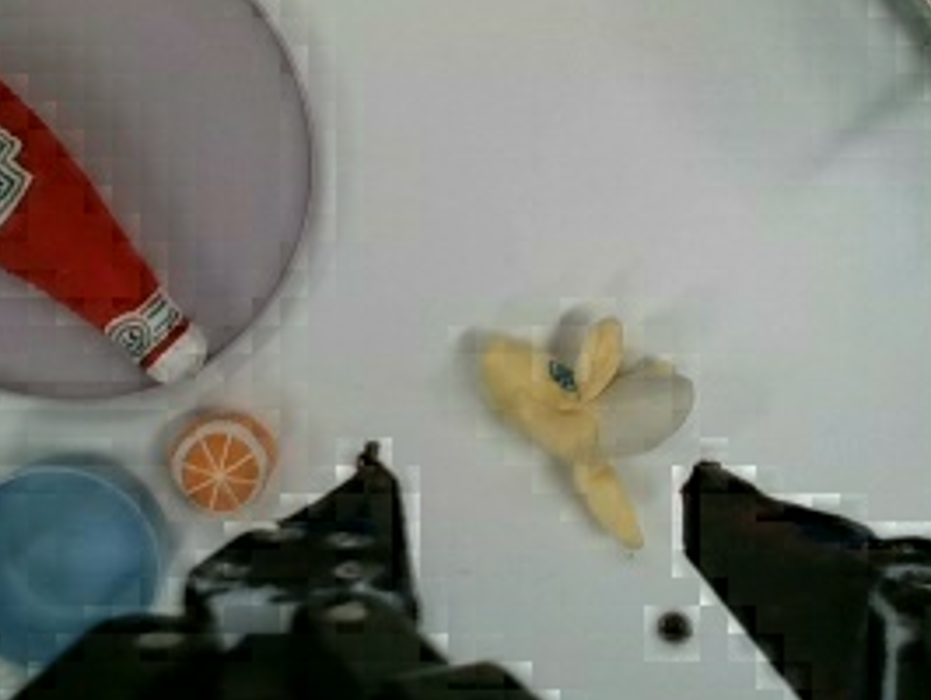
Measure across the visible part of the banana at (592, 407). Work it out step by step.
Actual size ≈ 7.4 cm
Opposite edges: (545, 451), (646, 359)
Size in the image = √((646 - 545)² + (451 - 359)²) = 137 px
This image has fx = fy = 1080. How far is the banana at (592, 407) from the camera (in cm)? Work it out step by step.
Distance from the camera = focal length × actual size / size in the image = 1080 × 7.4 / 137 = 58.3 cm
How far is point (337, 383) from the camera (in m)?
0.577
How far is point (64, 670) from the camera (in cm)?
10.0
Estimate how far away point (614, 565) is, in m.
0.576
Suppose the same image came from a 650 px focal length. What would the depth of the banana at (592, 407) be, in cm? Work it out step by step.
Distance from the camera = focal length × actual size / size in the image = 650 × 7.4 / 137 = 35.1 cm
